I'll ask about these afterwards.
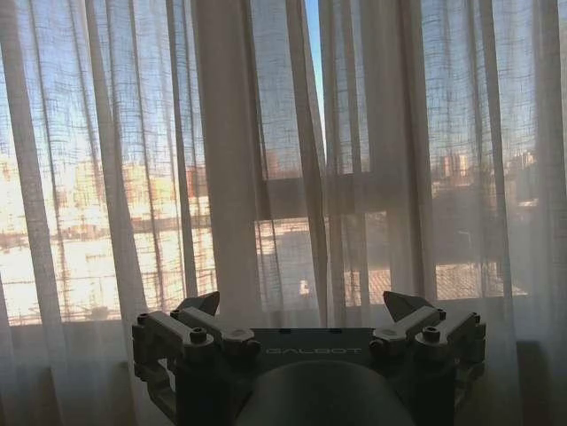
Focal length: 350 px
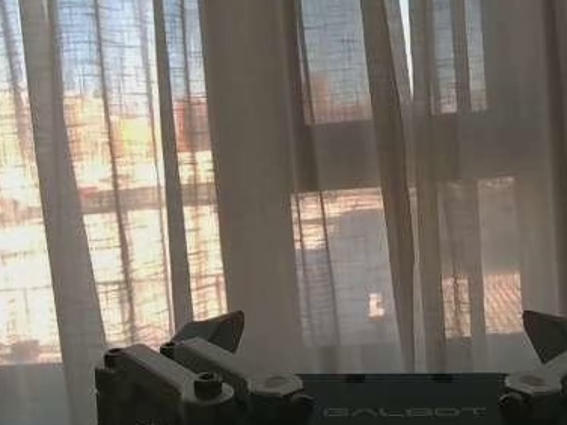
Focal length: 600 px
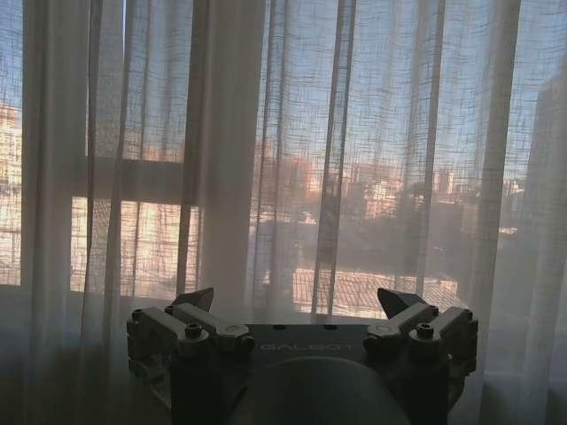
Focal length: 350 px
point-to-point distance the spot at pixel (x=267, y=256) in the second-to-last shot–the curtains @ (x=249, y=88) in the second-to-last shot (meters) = 0.179
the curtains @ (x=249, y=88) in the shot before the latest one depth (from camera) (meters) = 0.623
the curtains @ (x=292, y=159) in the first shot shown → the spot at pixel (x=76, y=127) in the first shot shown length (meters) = 0.397
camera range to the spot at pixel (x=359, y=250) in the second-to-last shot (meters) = 0.639
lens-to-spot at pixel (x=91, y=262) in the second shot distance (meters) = 0.671
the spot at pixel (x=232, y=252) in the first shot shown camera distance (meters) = 0.632
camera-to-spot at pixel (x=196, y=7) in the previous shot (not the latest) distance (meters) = 0.626
